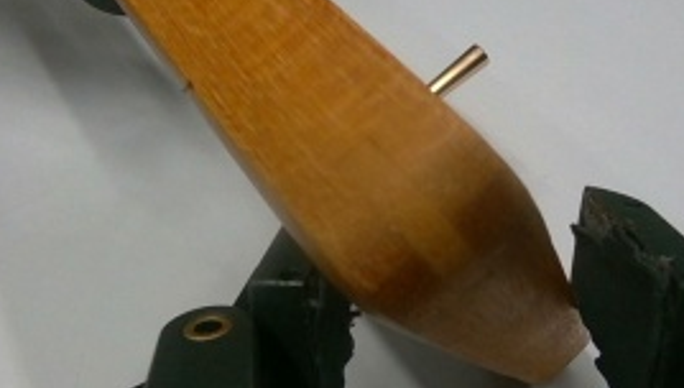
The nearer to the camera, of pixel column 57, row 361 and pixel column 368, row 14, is pixel column 57, row 361.
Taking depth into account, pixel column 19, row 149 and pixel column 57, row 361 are 89 millimetres apart.
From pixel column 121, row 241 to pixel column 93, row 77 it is 88 millimetres.
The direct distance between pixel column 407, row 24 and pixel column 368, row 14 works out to 20 millimetres.
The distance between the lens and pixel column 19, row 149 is 208 millimetres.
